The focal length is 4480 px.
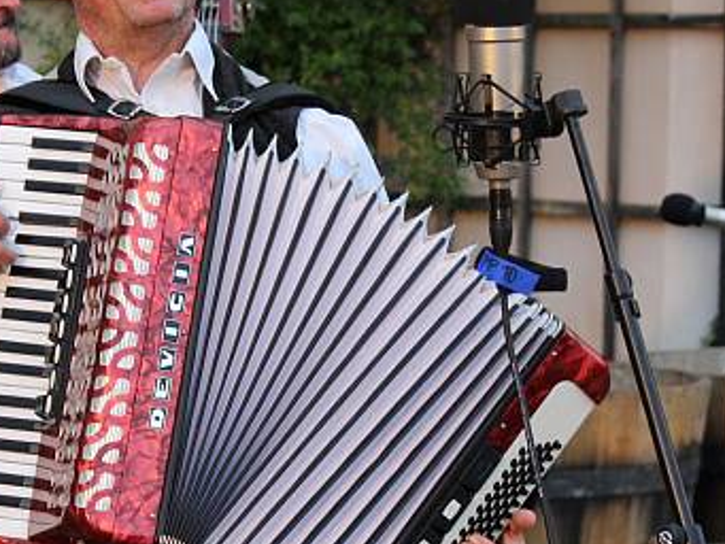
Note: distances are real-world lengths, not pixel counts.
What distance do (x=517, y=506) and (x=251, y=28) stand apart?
9.30m

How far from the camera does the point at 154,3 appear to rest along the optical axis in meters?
5.53

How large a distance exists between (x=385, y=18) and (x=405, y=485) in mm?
9205

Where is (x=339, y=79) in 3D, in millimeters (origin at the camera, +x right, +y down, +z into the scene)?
(-76, -622, 14470)

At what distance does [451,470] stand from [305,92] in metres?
0.70

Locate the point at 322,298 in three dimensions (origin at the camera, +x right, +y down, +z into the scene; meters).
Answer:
(-0.05, 0.03, 5.24)

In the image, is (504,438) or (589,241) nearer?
(504,438)

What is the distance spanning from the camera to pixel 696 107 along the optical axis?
46.2ft

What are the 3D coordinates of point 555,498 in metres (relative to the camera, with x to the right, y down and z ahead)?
(0.49, 0.58, 11.43)

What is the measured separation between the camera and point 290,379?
5.23 meters

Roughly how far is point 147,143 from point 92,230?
5.1 inches

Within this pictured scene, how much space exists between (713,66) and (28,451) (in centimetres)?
922

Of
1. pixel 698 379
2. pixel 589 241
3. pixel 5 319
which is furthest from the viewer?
pixel 589 241

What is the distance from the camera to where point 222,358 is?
5.18 metres

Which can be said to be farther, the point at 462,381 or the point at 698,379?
the point at 698,379

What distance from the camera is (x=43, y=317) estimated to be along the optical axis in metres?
5.05

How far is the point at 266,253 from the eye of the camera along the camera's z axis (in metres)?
5.22

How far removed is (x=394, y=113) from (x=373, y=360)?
9242 millimetres

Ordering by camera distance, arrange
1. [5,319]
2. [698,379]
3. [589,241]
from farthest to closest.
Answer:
[589,241] → [698,379] → [5,319]

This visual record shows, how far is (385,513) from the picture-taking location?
519 cm

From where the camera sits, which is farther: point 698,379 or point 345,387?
point 698,379

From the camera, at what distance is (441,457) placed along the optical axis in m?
5.22

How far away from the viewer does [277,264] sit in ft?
17.1
